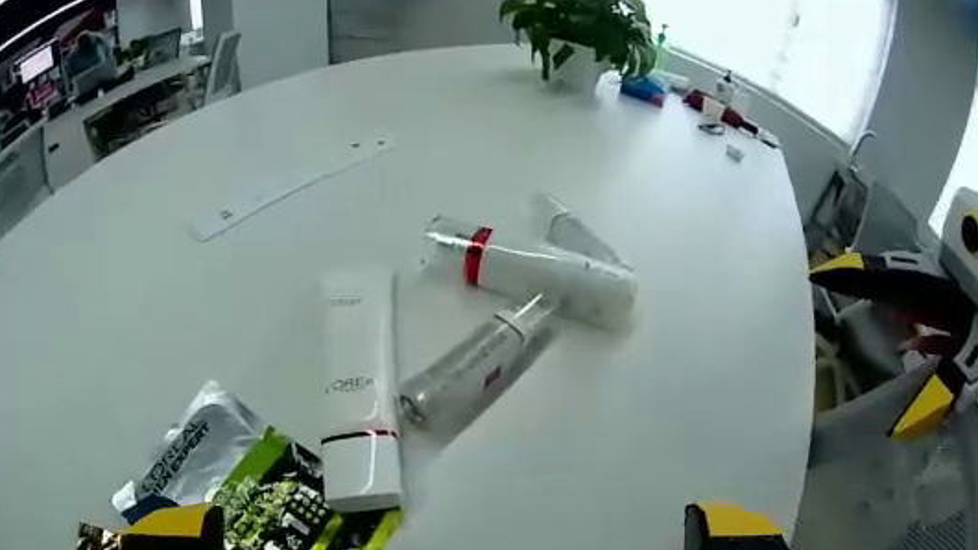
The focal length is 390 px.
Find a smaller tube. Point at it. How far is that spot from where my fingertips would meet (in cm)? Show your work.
Where the fingertips would meet: at (448, 484), depth ≈ 12.4 cm
Smaller tube: at (445, 390), depth ≈ 21.9 cm
Forward = object depth - fingertip depth = 21.9 - 12.4 = 9.5 cm
Right of the fingertips ≈ -0.3 cm
Down from the fingertips ≈ -1.9 cm
Straight-line distance = sqrt(forward^2 + right^2 + down^2) = sqrt(9.5^2 + (-0.3)^2 + (-1.9)^2) = 9.7 cm
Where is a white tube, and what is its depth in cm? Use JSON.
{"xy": [360, 443], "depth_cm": 19.0}
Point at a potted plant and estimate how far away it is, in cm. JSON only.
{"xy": [585, 30], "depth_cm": 62.5}
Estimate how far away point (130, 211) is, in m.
0.378
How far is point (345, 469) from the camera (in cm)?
18.1
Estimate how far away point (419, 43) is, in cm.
243.9
